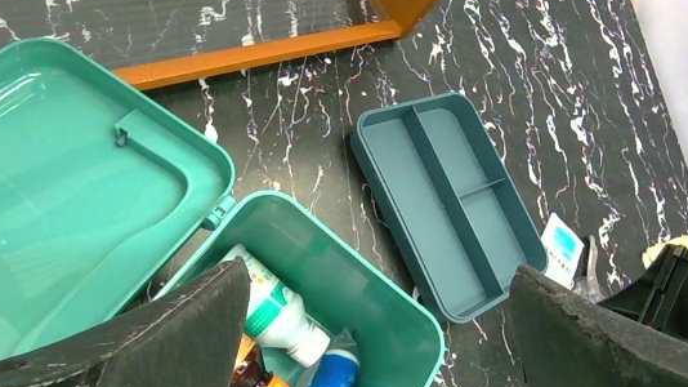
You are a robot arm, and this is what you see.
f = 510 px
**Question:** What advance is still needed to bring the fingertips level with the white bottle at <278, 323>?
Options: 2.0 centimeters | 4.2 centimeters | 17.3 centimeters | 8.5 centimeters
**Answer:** 8.5 centimeters

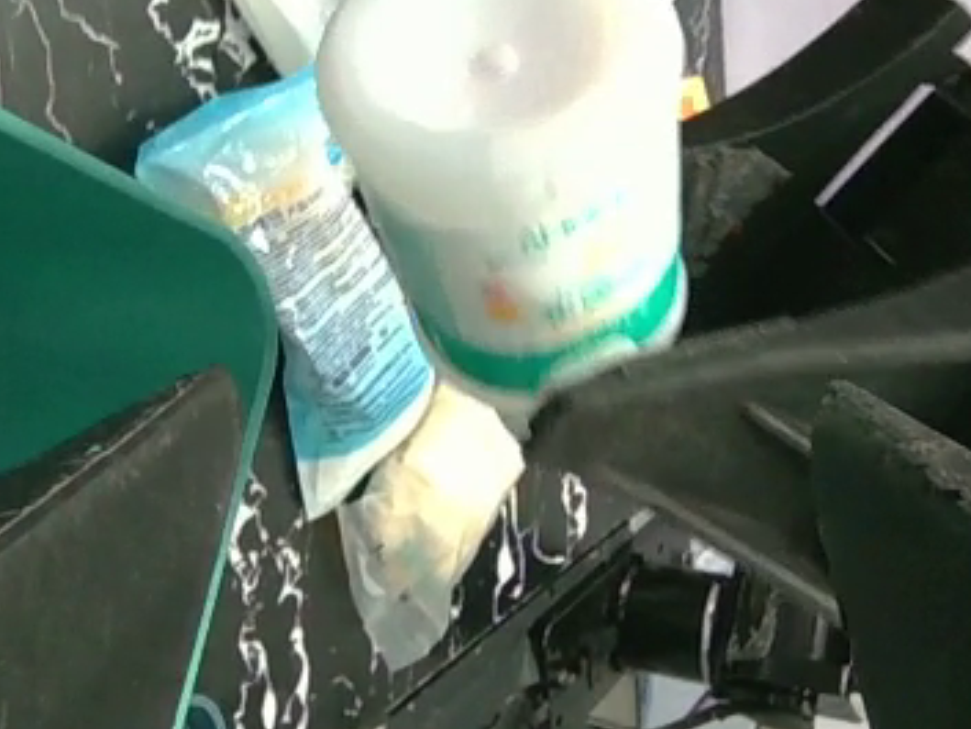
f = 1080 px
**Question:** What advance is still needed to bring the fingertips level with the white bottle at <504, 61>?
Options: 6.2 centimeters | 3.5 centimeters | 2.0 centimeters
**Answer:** 2.0 centimeters

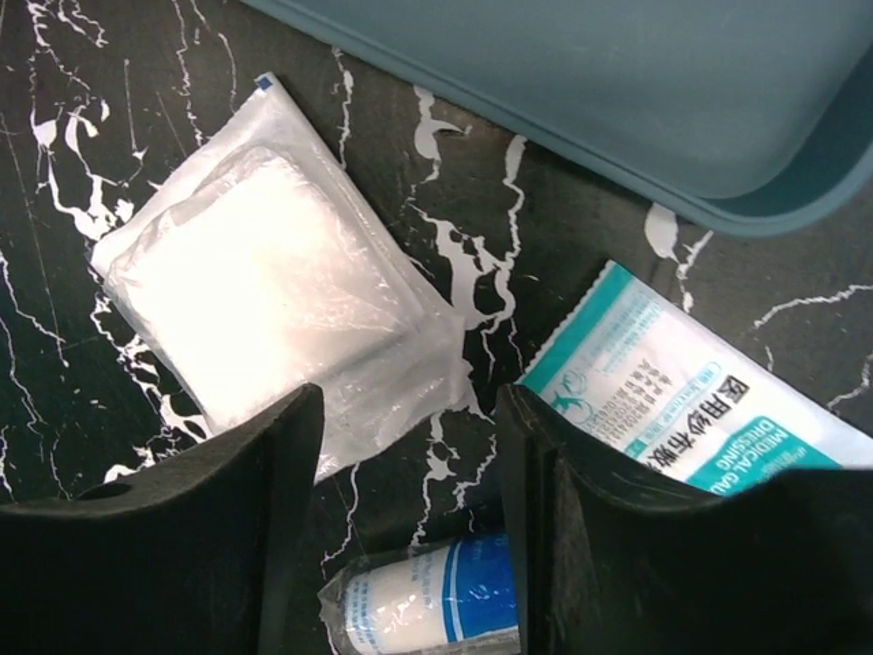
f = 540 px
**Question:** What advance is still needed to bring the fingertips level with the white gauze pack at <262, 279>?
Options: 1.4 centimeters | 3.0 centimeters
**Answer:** 3.0 centimeters

